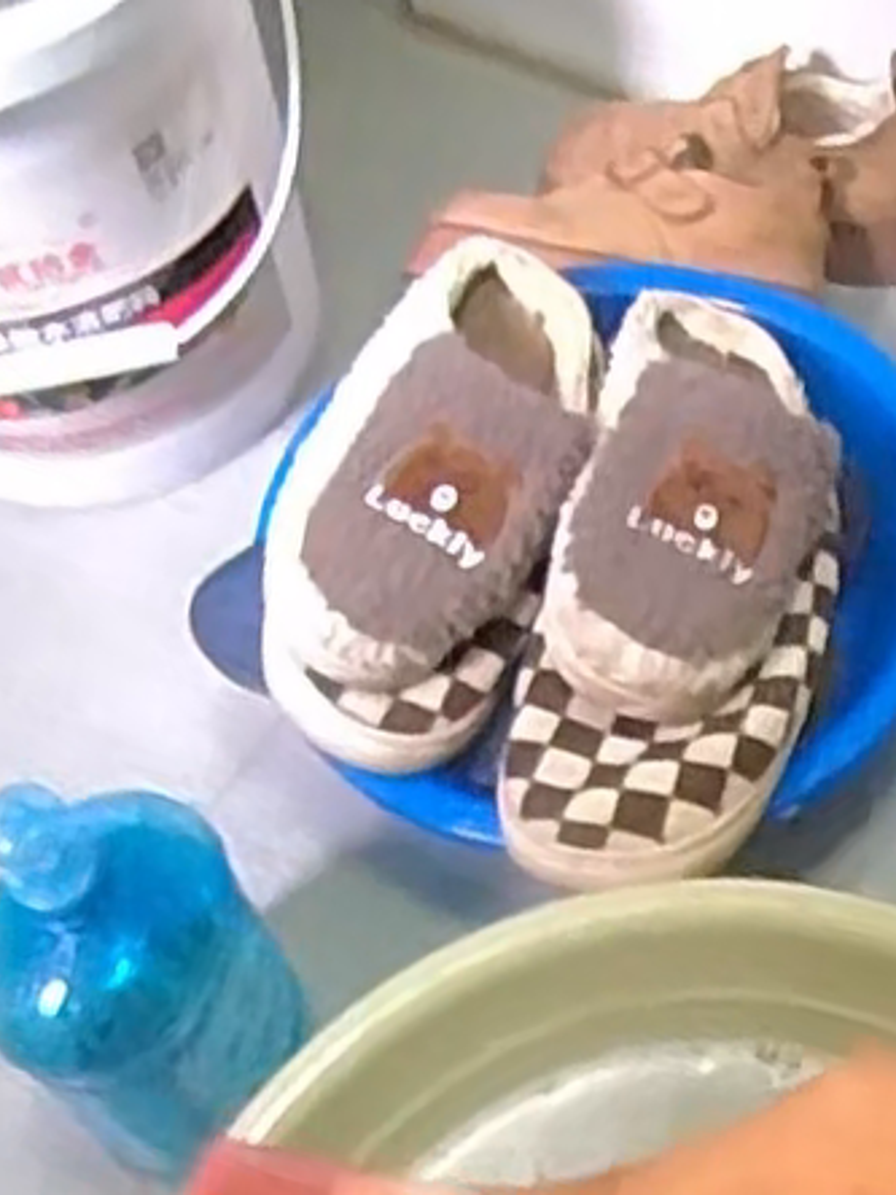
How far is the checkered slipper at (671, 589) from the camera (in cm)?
77.3
